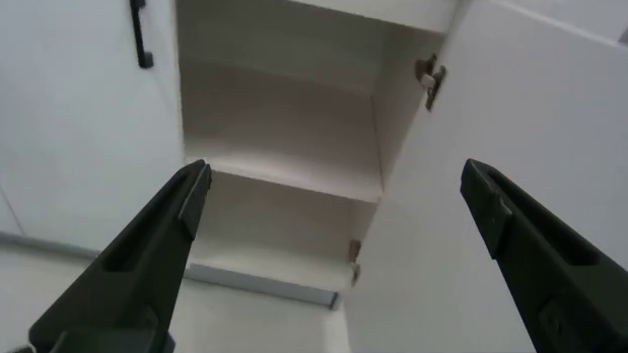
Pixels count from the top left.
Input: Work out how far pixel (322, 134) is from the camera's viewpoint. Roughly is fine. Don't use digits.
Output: twenty-nine inches
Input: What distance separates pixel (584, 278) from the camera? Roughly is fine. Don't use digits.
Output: three inches
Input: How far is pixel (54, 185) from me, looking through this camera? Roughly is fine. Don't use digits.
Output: twenty-six inches
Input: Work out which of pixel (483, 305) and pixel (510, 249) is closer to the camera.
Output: pixel (510, 249)
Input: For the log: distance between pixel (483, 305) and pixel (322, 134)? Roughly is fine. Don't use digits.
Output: twenty inches
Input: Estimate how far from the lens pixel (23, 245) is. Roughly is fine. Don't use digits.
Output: thirty-three inches
